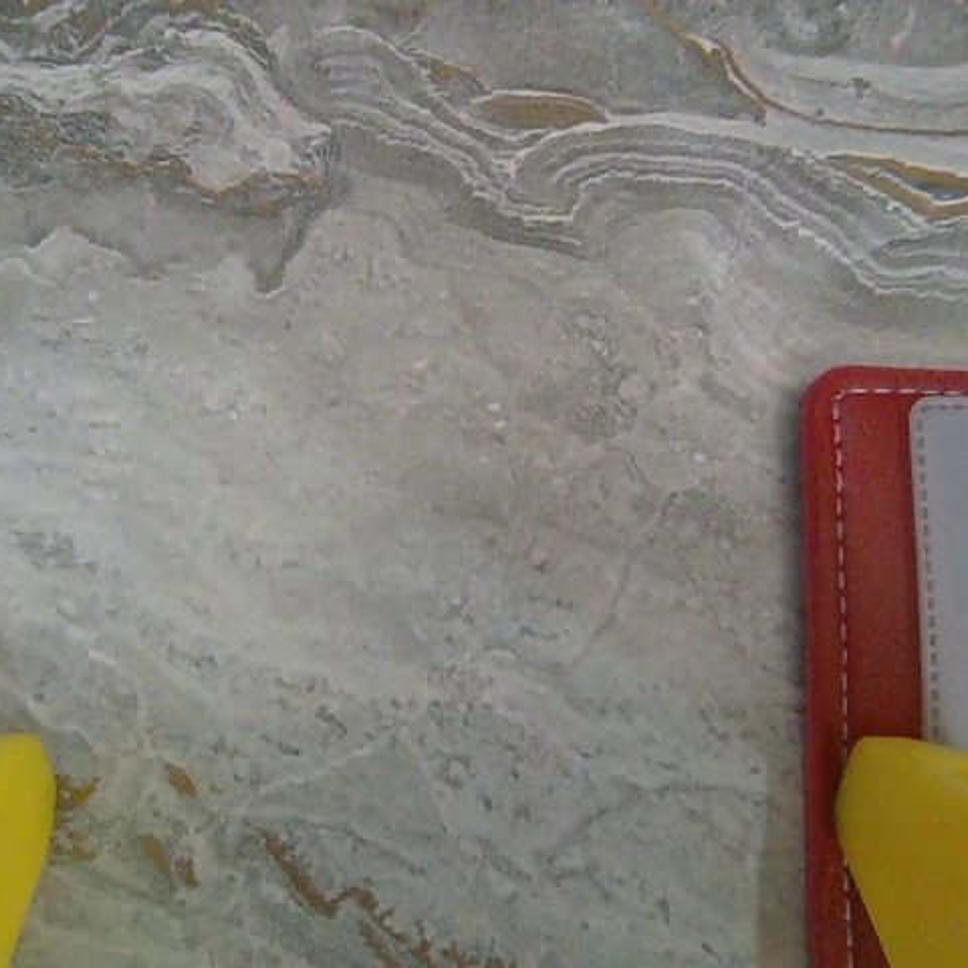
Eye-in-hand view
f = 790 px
Prompt: Tool tip moves 0.03 metres along its heading. Still short of the red card holder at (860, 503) afterwards? Answer in JSON.
Response: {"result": false}

Prompt: Should you shift left or right to be lined up with the red card holder? Answer in JSON.
Response: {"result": "right"}

Prompt: What's the vertical misalignment between the gripper heading and the red card holder, seen in the wrist cam? Report lengths in m. Answer in JSON. Use signs: + is up.
Response: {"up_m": 0.028}

